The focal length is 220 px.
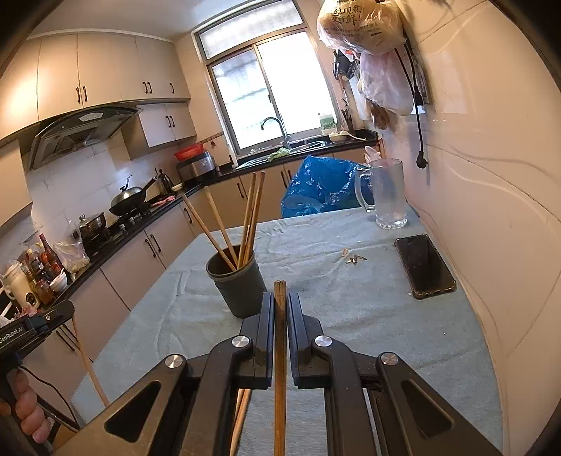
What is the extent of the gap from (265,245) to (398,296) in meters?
0.348

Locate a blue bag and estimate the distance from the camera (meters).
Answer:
(323, 186), 0.851 meters

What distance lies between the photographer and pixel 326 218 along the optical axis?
0.590 metres

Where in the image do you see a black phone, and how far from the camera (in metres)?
(426,265), 0.304 metres

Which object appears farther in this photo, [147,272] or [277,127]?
[277,127]

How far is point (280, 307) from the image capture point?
0.113 meters

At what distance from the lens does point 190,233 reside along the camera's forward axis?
60.75 inches

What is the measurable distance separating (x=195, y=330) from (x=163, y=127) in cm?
193.0

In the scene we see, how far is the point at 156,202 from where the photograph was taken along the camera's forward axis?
1.613 metres

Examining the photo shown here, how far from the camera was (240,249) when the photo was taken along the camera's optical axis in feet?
1.179

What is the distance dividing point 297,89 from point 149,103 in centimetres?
138.6

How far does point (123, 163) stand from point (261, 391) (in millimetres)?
2014

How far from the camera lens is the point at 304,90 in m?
1.674

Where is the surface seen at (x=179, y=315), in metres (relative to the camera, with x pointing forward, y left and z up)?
(0.394, 0.200, -0.150)

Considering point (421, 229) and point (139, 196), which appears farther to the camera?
point (139, 196)

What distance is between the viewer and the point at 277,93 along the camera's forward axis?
1.742 meters

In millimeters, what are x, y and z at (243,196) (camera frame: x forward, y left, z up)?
(1709, 266, 371)

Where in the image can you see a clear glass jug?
(386,193)

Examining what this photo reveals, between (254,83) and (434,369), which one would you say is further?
(254,83)

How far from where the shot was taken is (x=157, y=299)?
0.462m
